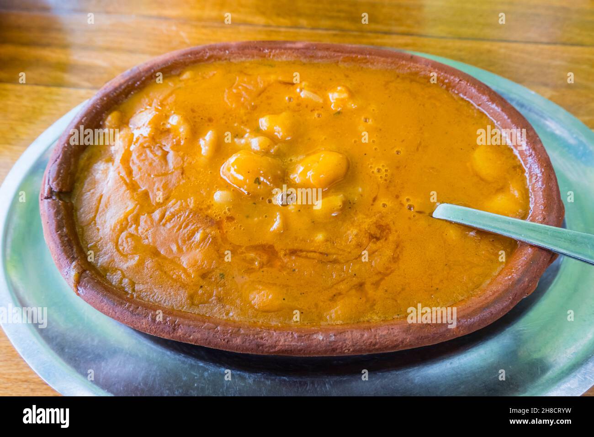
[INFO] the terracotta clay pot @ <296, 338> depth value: 0.238 m.
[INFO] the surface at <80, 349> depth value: 0.262 m.
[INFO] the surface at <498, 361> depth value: 0.259 m.
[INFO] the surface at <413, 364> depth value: 0.259 m.
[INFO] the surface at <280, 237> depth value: 0.260 m.
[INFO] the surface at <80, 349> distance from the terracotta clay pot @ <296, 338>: 0.090 m.
